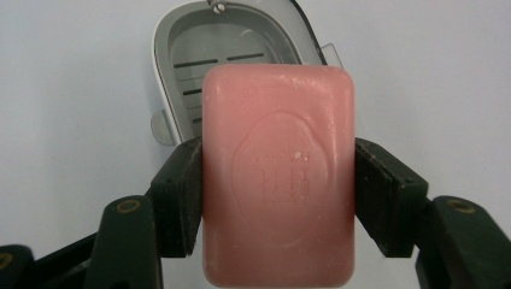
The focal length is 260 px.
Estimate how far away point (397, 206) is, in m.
0.068
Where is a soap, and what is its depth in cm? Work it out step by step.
Location: (279, 128)
Endpoints: (204, 175), (353, 175)
Size in the image = 353 - 204 = 149 px
Real size ≈ 4.8 cm
Depth = focal length · real size / size in the image = 260 · 4.8 / 149 = 8.4 cm
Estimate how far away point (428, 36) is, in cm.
22.0
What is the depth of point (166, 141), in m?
0.131
